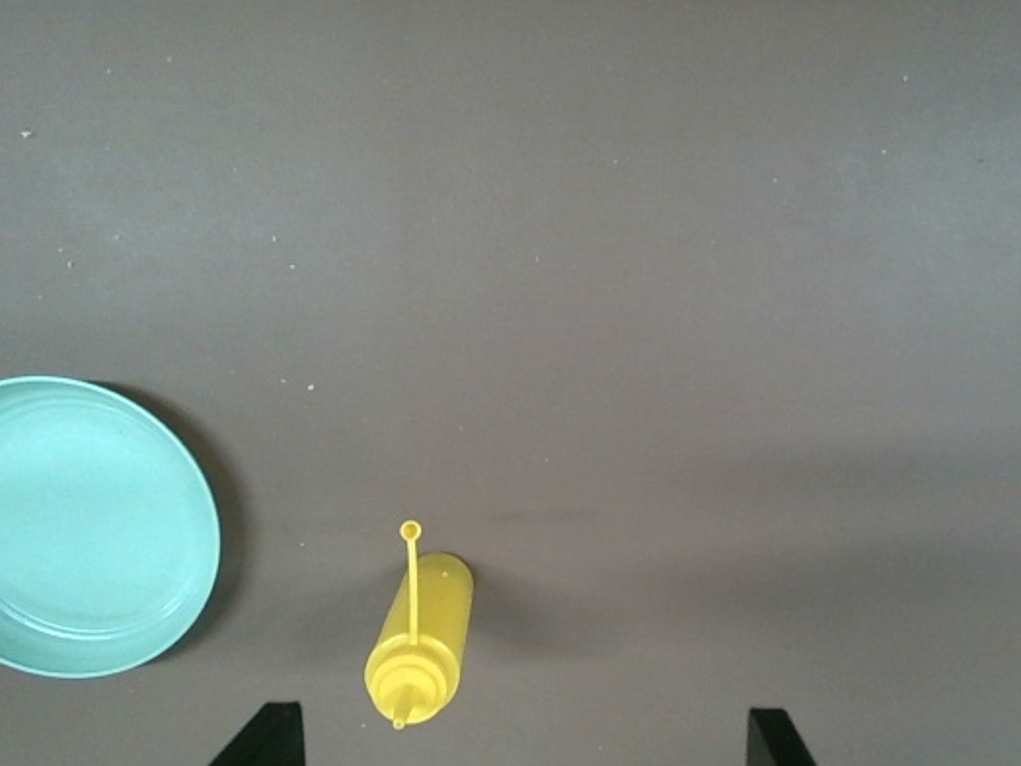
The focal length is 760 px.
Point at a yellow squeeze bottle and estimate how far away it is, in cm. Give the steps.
Pixel: (415, 659)
Edge pixels: (387, 620), (465, 639)
Apparent size = sqrt((465 - 387)^2 + (639 - 620)^2) = 80 px
Real size ≈ 4.3 cm
Depth = focal length * real size / apparent size = 760 * 4.3 / 80 = 40.9 cm
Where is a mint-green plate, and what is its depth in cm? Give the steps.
Pixel: (86, 523)
Edge pixels: (87, 384), (87, 675)
Apparent size = 675 - 384 = 291 px
Real size ≈ 19.2 cm
Depth = focal length * real size / apparent size = 760 * 19.2 / 291 = 50.1 cm
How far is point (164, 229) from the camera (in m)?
0.47
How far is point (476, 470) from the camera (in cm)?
50.3
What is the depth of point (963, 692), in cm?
55.0
